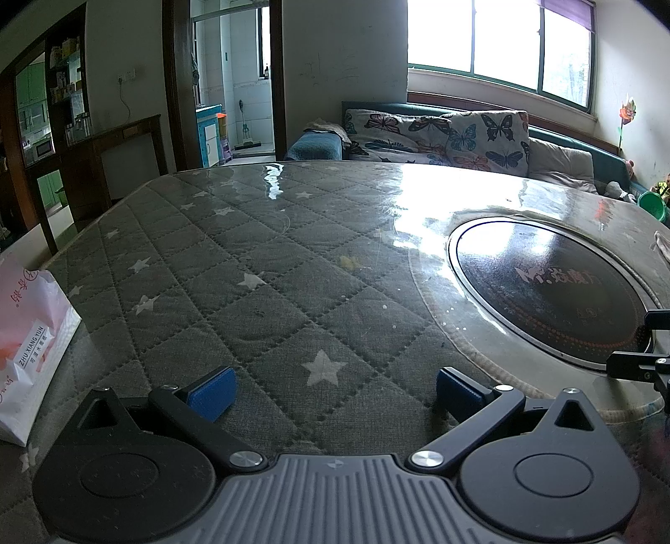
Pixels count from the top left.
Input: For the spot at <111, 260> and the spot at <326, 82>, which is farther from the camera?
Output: The spot at <326, 82>
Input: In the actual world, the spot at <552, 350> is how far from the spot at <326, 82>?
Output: 203 cm
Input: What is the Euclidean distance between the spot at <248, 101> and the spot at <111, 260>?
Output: 442 cm
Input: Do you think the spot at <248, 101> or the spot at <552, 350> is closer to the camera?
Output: The spot at <552, 350>
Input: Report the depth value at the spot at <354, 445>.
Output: 13 cm
